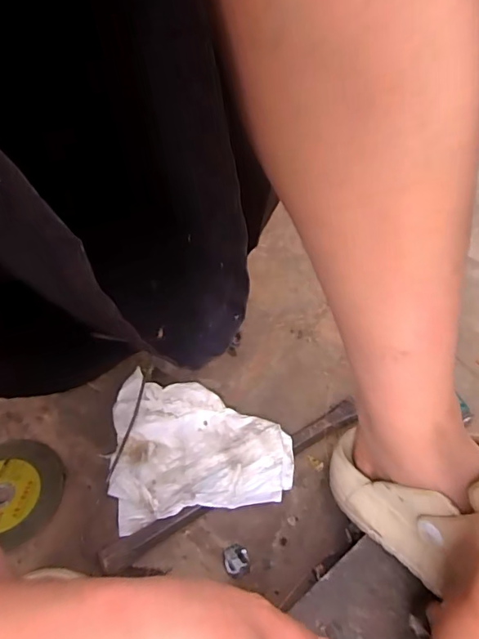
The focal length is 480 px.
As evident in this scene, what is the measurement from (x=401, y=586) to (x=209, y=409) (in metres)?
0.22

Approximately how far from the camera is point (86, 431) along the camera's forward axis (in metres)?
0.46

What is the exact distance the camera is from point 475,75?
0.19m

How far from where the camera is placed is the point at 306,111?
0.20 m

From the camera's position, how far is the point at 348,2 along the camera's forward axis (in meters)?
0.17

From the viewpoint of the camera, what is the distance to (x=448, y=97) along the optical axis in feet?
0.63

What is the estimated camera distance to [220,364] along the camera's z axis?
516 millimetres

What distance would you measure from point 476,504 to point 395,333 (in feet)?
0.34

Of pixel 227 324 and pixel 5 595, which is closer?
pixel 5 595

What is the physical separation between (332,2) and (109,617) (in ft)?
0.80

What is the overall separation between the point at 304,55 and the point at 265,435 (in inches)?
12.47

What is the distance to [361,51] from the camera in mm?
181

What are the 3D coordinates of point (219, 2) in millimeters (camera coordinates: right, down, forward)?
(-8, -124, 186)

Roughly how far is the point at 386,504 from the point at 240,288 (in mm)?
185

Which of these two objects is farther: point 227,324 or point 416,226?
point 227,324

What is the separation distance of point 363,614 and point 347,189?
270 mm

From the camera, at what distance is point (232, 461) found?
0.42 m

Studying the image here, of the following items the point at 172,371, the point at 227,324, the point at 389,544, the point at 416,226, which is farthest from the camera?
the point at 172,371

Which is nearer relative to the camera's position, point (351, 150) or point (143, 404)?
point (351, 150)

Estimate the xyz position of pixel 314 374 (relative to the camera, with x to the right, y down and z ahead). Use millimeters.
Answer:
(78, 58, 498)

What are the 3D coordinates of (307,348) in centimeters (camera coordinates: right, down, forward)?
(7.5, 3.2, 52.4)

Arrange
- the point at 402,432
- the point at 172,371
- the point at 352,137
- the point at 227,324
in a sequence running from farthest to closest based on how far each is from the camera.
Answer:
the point at 172,371 > the point at 402,432 > the point at 227,324 > the point at 352,137

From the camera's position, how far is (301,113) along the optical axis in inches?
7.90
